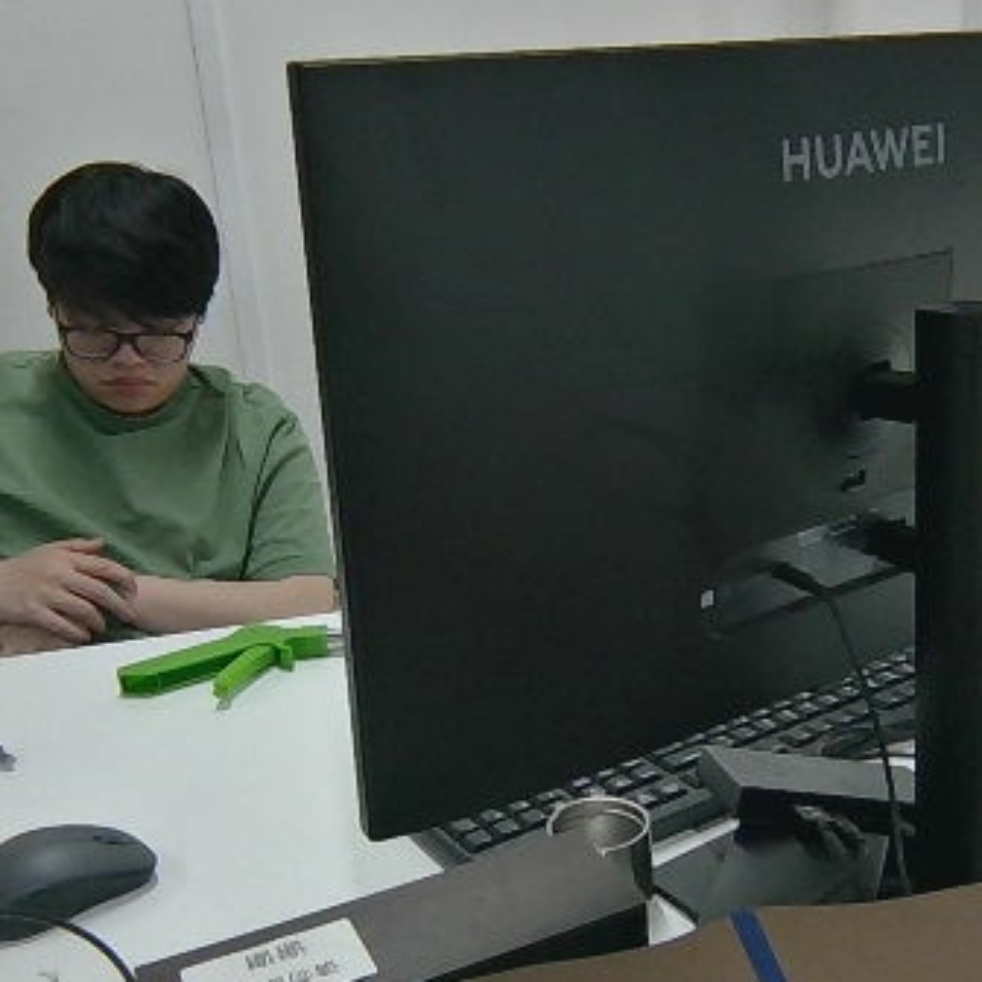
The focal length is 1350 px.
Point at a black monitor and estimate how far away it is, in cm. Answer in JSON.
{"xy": [612, 279], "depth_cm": 54.9}
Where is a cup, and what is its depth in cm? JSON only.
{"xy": [618, 822], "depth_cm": 76.0}
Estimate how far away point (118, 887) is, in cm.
79.7
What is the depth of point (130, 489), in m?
1.511
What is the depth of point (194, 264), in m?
1.405
